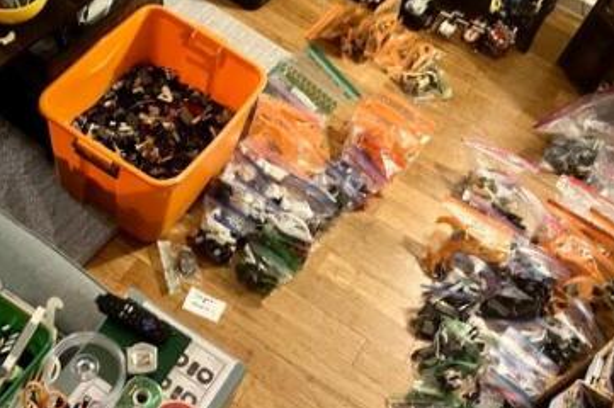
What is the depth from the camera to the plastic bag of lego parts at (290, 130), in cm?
217.8
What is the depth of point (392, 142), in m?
2.27
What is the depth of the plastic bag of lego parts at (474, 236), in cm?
209.8
